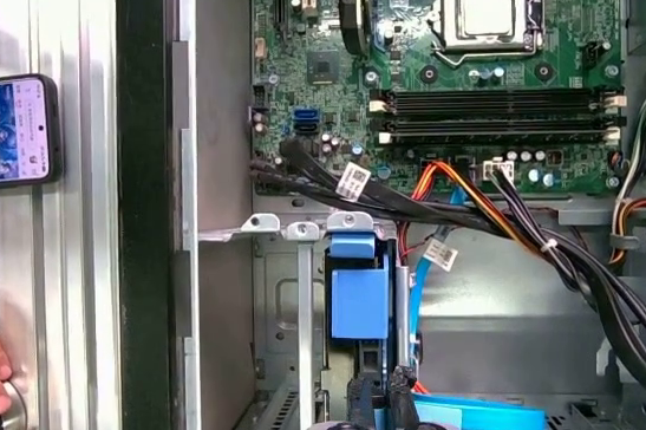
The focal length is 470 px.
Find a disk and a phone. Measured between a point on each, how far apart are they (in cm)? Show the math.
Disk: pixel (361, 303), depth ≈ 17.6 cm
Phone: pixel (14, 131), depth ≈ 33.7 cm
Offset across the image ≈ 26.7 cm
Depth offset = 33.7 - 17.6 = 16.1 cm
Total distance = √(offset across the image² + depth offset²) = √(26.7² + 16.1²) = 31.2 cm
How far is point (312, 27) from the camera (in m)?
0.32
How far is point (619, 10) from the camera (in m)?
0.30
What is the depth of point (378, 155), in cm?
31.3
